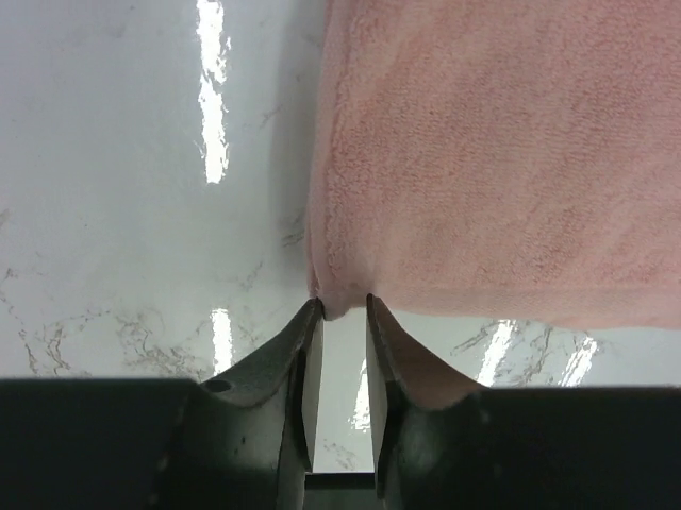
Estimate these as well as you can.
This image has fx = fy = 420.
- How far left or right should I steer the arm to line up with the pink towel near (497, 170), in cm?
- 5.2 cm right, more or less.
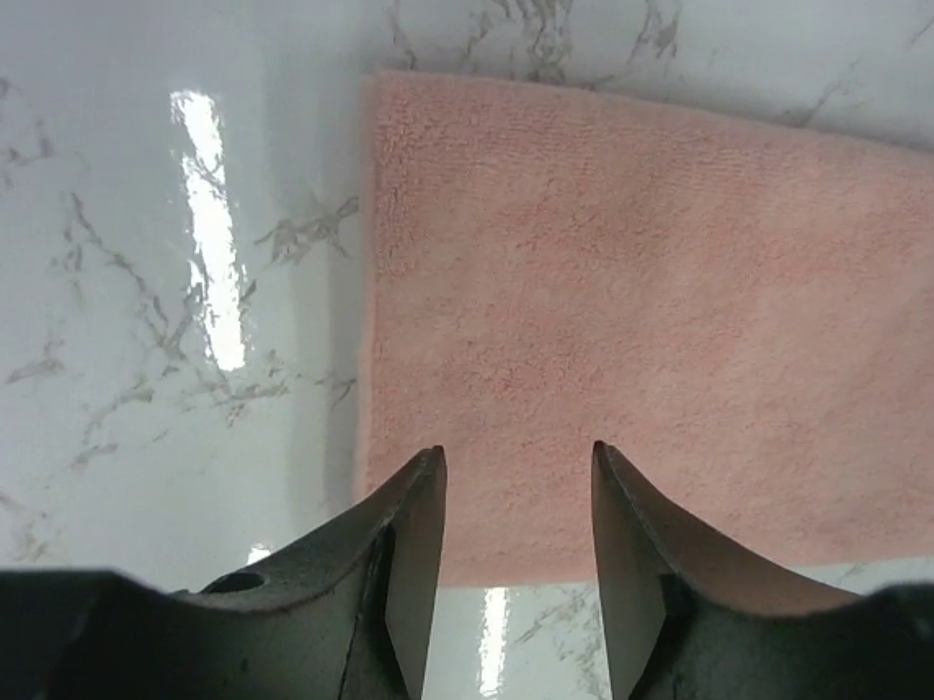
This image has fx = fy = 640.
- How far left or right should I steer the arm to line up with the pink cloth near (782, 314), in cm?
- 10.2 cm right, more or less.
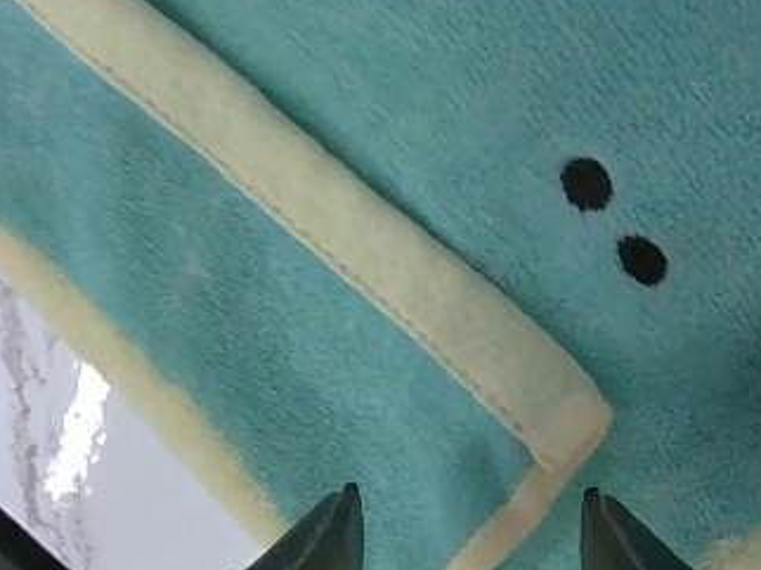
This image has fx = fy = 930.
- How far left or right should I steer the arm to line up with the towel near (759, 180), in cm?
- 4.0 cm right, more or less.
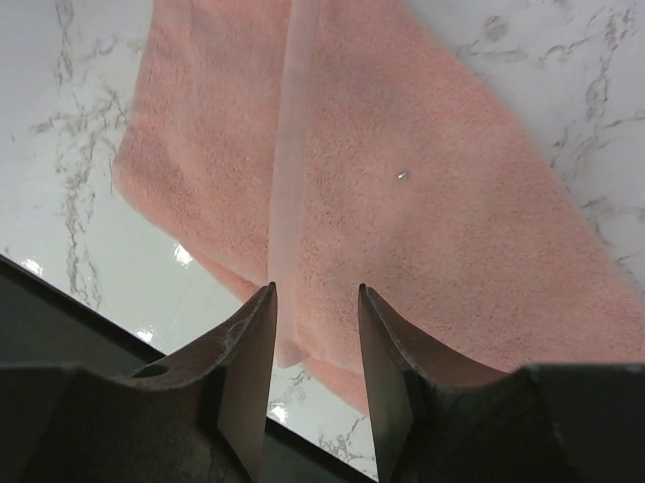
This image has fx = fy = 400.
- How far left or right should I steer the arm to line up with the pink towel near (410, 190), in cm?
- 4.5 cm right, more or less.
